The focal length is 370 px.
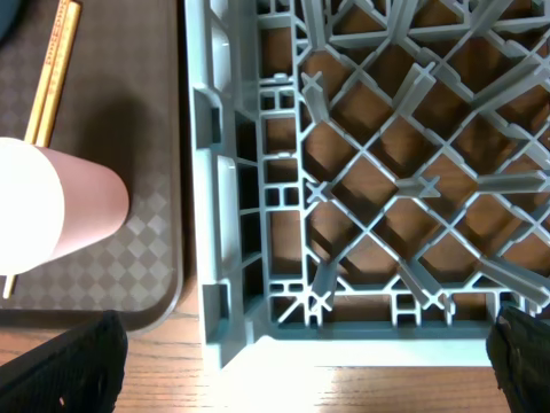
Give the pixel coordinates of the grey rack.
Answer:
(419, 172)

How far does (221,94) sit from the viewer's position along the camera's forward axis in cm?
20.1

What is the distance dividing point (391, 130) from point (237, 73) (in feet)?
0.37

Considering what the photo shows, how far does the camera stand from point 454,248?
25.3cm

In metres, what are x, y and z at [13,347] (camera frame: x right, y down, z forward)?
(-0.217, 0.117, 0.323)

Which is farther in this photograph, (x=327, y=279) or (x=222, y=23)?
(x=327, y=279)

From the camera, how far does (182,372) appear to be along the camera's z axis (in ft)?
0.97

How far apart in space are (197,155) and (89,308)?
0.636 feet

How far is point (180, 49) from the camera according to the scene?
0.933 ft

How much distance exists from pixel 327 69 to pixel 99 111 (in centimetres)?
17.8

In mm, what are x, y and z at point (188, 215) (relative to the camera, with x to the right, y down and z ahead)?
(-65, 6, 286)

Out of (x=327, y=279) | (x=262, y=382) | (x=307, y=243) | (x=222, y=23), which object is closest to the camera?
(x=222, y=23)

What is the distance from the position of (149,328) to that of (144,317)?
12 millimetres

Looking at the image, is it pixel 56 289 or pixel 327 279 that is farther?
pixel 56 289

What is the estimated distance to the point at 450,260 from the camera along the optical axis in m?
0.25

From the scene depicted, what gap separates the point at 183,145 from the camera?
286 mm

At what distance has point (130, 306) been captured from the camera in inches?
11.67

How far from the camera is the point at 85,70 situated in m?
0.30
